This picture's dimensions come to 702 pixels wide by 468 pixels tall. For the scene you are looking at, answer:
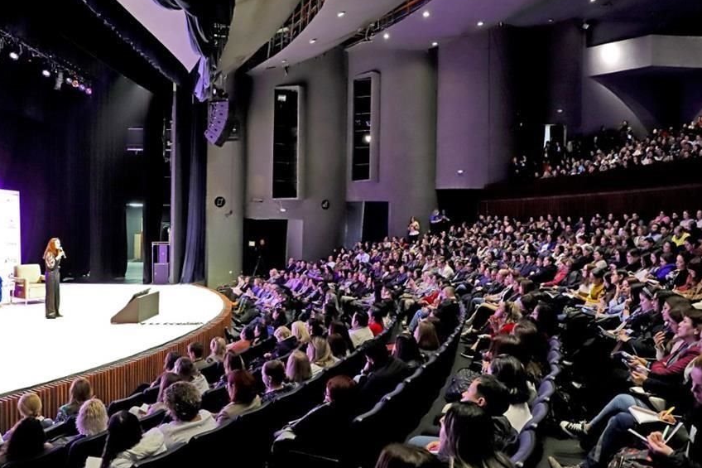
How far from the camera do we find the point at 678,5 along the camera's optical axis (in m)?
15.3

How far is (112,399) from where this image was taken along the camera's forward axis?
4.94 metres

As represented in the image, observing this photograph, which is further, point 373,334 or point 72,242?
point 72,242

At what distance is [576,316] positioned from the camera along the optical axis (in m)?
4.87

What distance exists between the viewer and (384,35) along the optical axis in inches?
621

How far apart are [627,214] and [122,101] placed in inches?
478

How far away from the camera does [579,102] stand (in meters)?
16.3

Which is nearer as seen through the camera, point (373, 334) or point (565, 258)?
point (373, 334)

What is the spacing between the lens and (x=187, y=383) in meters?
2.88

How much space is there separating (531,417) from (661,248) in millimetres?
6233

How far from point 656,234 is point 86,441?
8694 millimetres

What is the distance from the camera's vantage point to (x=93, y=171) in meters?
14.2

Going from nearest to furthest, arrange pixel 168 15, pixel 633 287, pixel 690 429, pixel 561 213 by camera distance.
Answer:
pixel 690 429 → pixel 633 287 → pixel 168 15 → pixel 561 213

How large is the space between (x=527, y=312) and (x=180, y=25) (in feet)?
21.7

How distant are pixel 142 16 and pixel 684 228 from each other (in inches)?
331

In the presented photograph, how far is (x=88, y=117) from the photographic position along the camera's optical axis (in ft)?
46.2

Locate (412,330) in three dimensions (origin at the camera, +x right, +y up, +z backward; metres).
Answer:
(0.66, -1.04, -6.28)

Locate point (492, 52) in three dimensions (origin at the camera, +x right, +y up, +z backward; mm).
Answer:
(3829, 4888, -15865)

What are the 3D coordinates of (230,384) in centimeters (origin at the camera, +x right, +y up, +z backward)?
(-67, -84, -325)

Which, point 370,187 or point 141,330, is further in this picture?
point 370,187

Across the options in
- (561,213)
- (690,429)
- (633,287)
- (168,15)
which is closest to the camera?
(690,429)

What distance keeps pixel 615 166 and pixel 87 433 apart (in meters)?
11.4

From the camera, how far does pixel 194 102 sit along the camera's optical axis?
14534 mm
